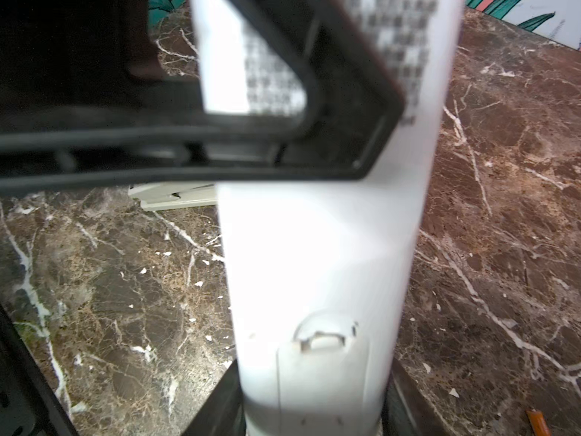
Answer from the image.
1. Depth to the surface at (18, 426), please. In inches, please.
The camera is 10.1 in from the surface at (18, 426).
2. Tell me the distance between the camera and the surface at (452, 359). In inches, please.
Looks like 8.6 in.
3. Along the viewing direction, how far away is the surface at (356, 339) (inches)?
Estimated at 2.4 in.
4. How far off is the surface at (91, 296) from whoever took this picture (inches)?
Close to 11.9 in.
